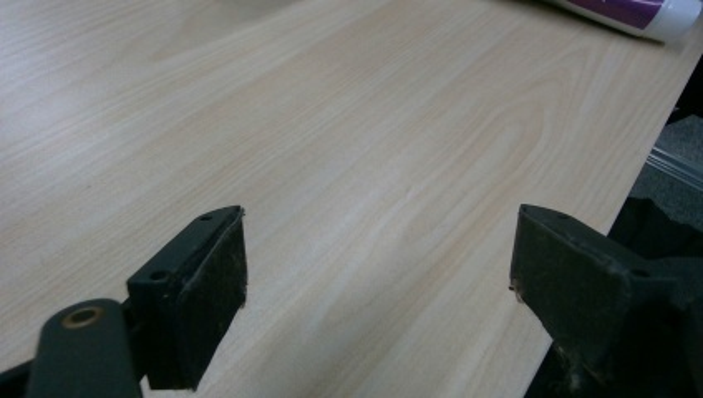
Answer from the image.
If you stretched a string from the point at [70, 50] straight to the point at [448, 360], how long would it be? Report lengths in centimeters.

~25.3 centimeters

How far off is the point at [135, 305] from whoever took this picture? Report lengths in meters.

~0.064 meters

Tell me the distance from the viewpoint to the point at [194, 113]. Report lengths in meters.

~0.184 meters

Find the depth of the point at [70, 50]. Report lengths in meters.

~0.203 meters

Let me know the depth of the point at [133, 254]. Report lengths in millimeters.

~140 millimeters

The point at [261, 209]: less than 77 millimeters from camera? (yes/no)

no

